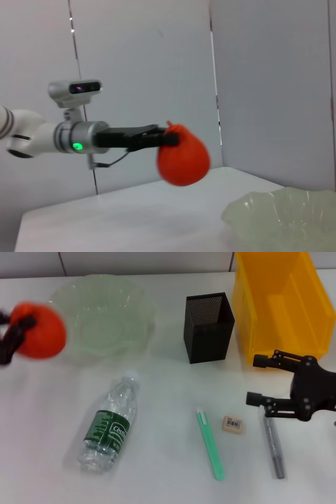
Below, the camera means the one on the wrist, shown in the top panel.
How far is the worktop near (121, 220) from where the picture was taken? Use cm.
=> 69 cm
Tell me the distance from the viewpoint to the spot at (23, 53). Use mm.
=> 766 mm
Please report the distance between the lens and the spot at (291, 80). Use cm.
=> 72 cm
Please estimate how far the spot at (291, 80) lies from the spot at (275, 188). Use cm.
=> 26 cm
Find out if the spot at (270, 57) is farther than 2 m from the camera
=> No
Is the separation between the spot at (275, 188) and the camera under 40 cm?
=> No
